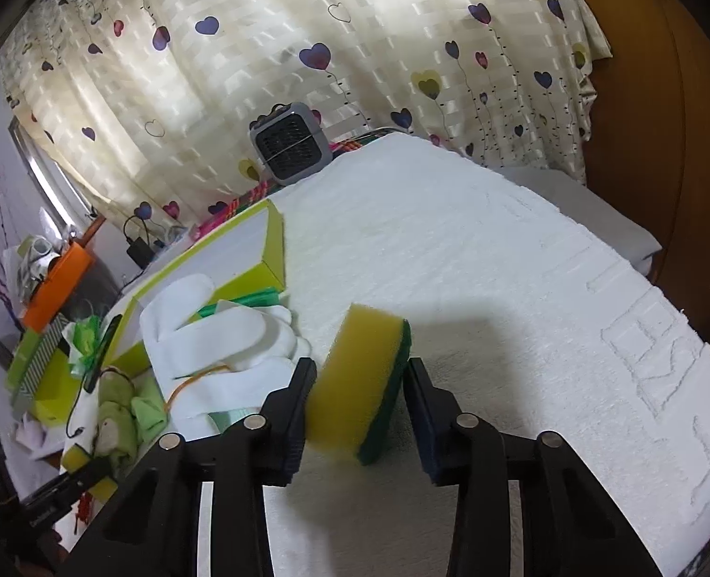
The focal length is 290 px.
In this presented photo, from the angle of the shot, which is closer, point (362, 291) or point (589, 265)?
point (589, 265)

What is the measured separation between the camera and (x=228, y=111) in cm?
47.3

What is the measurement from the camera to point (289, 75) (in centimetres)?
46.3

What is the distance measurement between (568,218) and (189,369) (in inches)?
10.61

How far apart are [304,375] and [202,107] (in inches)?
24.91

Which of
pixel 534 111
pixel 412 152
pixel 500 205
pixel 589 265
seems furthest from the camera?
pixel 534 111

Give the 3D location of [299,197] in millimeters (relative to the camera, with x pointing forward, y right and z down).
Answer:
(384, -76, -126)

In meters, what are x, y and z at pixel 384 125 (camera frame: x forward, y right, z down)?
(0.551, 0.062, -0.350)

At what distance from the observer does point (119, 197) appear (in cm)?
48.2

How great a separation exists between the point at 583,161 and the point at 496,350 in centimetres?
83.1

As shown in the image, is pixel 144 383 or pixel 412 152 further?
pixel 412 152

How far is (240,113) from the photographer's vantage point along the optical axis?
1.577ft

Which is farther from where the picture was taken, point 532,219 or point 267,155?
point 267,155

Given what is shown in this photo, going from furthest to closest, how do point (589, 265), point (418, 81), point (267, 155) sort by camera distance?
point (418, 81), point (267, 155), point (589, 265)

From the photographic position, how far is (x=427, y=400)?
0.086 m

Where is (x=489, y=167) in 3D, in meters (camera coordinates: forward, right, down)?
(0.681, 0.365, -0.332)

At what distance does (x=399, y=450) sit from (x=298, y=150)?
46.1cm

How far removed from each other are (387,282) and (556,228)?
0.419ft

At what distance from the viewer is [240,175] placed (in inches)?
22.97

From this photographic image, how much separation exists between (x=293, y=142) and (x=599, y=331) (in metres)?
0.478

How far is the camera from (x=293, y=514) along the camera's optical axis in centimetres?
10.9

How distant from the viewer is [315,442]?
9.1cm

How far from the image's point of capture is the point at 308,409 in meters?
0.095
